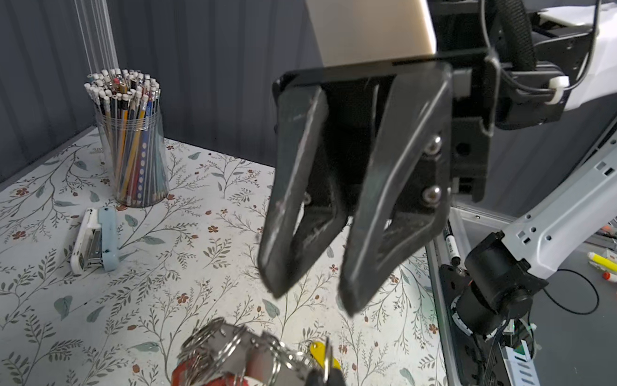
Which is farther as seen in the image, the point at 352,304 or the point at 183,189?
the point at 183,189

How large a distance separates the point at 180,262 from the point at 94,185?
0.730 ft

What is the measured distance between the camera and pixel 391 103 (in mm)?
117

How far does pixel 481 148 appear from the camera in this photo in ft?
0.467

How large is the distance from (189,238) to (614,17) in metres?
0.531

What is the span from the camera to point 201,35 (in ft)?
2.044

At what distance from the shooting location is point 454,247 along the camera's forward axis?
0.591 m

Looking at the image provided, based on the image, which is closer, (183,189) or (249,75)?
(183,189)

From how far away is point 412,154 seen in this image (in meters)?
0.107

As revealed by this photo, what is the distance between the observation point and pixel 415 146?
0.108m

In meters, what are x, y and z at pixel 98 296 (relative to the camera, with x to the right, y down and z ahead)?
(-0.267, 0.125, 0.410)

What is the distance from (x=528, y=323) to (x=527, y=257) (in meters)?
0.201

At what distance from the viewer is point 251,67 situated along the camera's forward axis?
636mm

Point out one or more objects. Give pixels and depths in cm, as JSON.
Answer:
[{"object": "stapler", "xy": [95, 241], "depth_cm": 44.7}]

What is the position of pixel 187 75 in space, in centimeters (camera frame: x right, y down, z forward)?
(-24.6, -22.3, 67.2)

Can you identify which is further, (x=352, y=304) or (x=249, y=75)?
(x=249, y=75)

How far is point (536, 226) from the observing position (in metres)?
0.368

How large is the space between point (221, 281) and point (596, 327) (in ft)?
2.094
